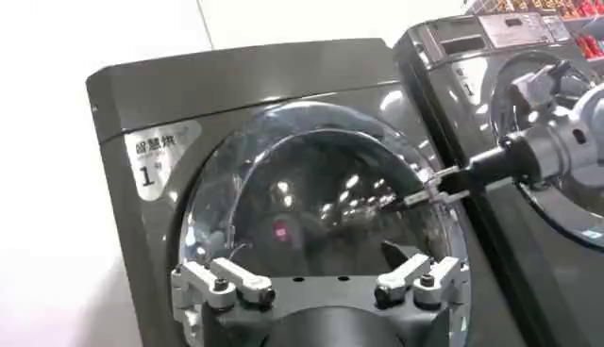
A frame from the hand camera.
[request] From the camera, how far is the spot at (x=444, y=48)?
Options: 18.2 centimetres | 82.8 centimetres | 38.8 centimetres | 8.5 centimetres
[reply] 82.8 centimetres
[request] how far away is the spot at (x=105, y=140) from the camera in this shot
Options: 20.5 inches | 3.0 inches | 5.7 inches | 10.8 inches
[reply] 20.5 inches
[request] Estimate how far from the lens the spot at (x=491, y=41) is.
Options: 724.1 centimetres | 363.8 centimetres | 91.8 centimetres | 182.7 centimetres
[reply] 91.8 centimetres
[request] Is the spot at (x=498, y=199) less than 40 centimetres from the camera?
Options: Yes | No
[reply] No
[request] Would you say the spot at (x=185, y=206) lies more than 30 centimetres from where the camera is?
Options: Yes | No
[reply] Yes
